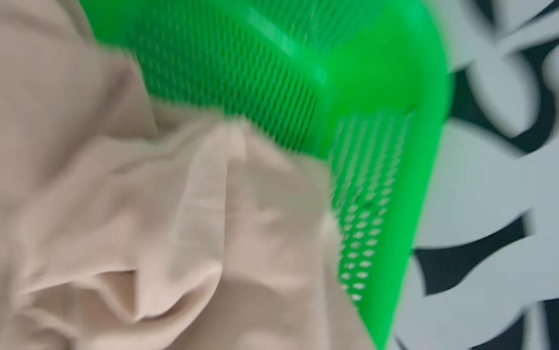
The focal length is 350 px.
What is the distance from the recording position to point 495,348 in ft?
1.008

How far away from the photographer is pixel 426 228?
1.136 feet

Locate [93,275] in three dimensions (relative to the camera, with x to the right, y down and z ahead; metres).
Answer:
(-0.074, 0.037, 0.130)

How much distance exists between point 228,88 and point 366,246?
0.524 feet

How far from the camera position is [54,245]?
0.126m

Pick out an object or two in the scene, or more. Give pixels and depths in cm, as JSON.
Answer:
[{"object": "beige cloth shorts", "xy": [19, 179], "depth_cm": 13.2}]

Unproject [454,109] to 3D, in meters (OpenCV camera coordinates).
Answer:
(0.139, -0.050, 0.312)

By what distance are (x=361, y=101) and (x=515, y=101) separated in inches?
4.17

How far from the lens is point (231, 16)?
29.5 centimetres

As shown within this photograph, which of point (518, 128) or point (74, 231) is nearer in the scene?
point (74, 231)

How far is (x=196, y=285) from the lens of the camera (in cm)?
14.9

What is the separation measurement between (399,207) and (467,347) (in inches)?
6.03

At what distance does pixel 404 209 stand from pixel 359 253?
0.143ft

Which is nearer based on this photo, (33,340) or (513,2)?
(33,340)

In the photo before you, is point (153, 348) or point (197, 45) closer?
point (153, 348)

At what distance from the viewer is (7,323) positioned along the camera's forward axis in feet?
0.399

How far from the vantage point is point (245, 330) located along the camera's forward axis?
169mm

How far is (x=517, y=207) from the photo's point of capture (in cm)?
28.3
